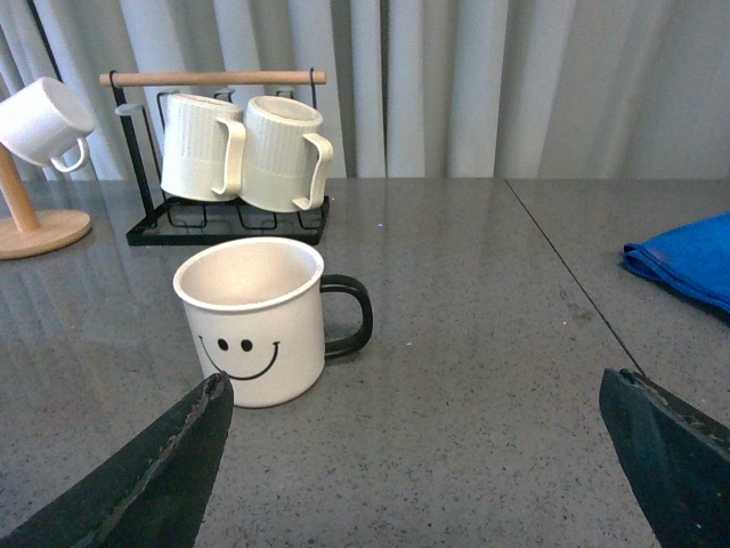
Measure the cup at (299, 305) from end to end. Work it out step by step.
Physical size ≈ 11.4 cm
Endpoints: (193, 342), (362, 285)
Apparent size = √((362 - 193)² + (342 - 285)²) = 178 px
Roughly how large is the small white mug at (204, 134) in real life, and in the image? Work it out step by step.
Physical size ≈ 10.0 cm
Endpoints: (200, 199), (207, 98)
Apparent size = √((207 - 200)² + (199 - 98)²) = 101 px
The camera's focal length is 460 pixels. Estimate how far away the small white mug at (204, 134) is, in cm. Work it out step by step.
Distance from the camera = focal length × physical size / apparent size = 460 × 10.0 / 101 = 45.5 cm
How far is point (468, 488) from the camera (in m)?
0.250
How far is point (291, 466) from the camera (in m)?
0.262
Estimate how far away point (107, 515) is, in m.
0.061
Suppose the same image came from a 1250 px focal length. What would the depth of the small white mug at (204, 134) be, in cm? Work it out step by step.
Distance from the camera = focal length × physical size / apparent size = 1250 × 10.0 / 101 = 123.8 cm
